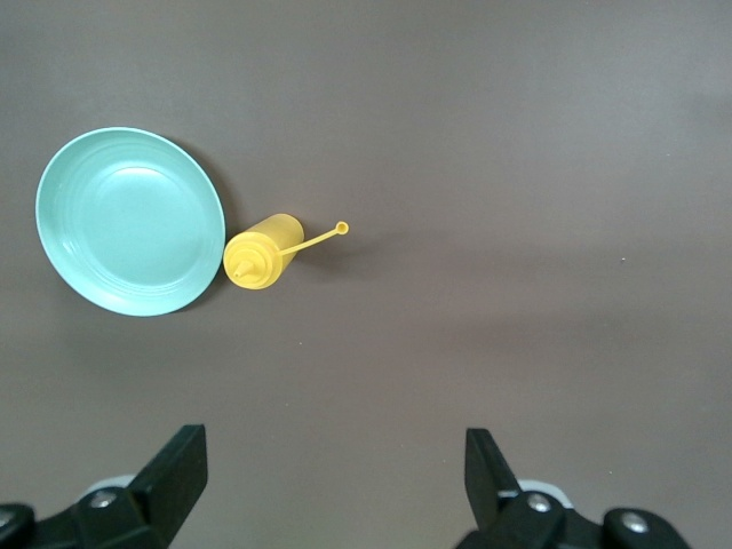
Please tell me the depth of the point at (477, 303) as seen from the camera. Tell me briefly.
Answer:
Depth: 50.7 cm.
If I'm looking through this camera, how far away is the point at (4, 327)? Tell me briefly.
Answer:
51.8 cm, roughly.
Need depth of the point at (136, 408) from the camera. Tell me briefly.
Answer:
Somewhere near 54.3 cm.
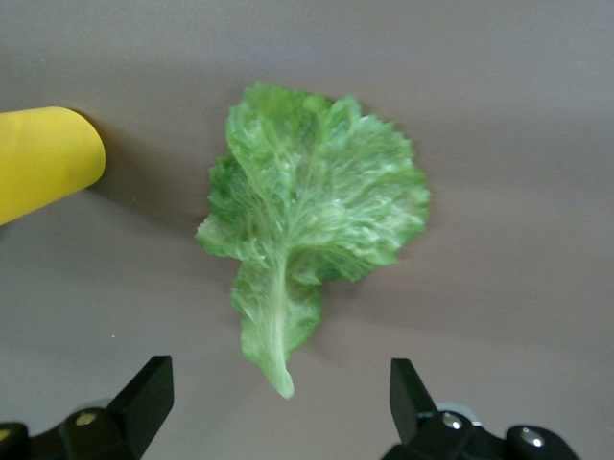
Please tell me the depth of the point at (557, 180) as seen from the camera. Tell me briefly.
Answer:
Depth: 18.1 cm.
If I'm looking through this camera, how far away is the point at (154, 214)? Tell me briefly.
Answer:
23.1 cm, roughly.
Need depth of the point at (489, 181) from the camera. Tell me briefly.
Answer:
Somewhere near 18.7 cm.
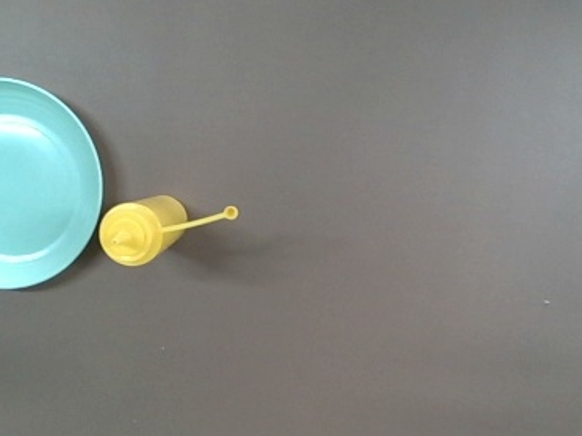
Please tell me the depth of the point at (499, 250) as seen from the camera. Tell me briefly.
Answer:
Depth: 59.4 cm.
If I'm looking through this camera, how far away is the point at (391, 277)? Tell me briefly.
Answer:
59.4 cm, roughly.
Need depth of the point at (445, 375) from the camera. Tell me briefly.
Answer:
Somewhere near 60.3 cm.
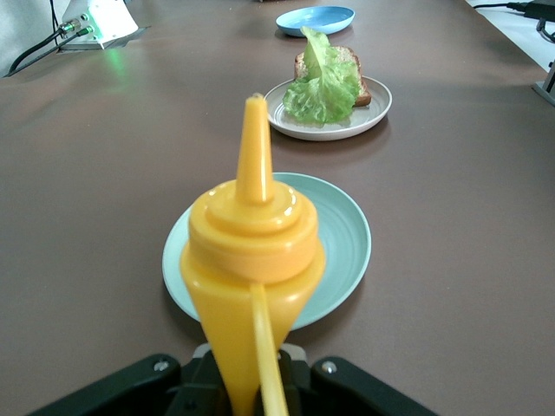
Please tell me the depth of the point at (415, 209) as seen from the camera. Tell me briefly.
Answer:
Depth: 36.4 cm.
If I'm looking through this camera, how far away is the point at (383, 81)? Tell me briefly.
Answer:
59.7 cm, roughly.
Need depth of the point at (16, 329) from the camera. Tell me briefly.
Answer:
Somewhere near 30.9 cm.
